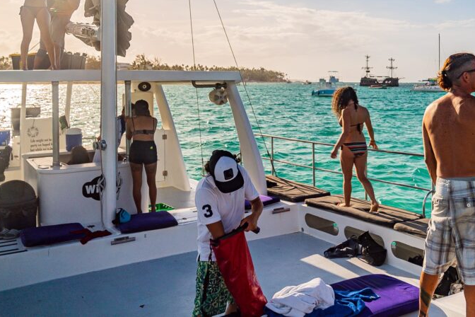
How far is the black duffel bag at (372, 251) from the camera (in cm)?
575.4
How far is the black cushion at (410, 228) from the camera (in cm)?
558.2
